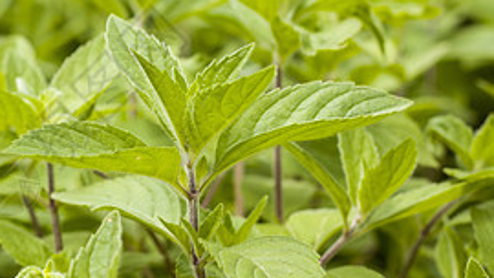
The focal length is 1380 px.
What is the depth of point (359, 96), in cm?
35.4
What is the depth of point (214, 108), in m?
0.351
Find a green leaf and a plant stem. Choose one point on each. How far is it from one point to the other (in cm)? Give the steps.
Green leaf: at (302, 117), depth ~ 35.3 cm
Plant stem: at (196, 258), depth ~ 36.3 cm
Difference in the image plane ~ 4.6 cm
Depth difference = 36.3 - 35.3 = 1.0 cm
Straight-line distance = sqrt(difference in the image plane**2 + depth difference**2) = sqrt(4.6**2 + 1.0**2) = 4.7 cm
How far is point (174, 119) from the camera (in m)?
0.360
